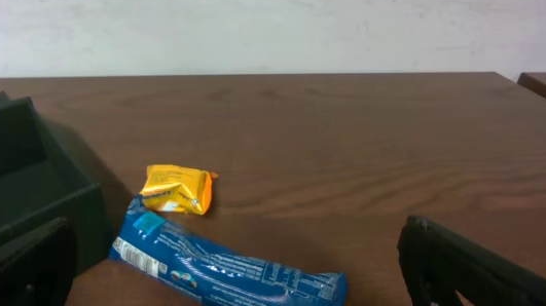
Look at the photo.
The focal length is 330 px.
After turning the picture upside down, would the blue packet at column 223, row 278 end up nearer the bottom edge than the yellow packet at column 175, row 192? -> No
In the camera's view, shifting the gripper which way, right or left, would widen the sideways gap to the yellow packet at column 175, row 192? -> Right
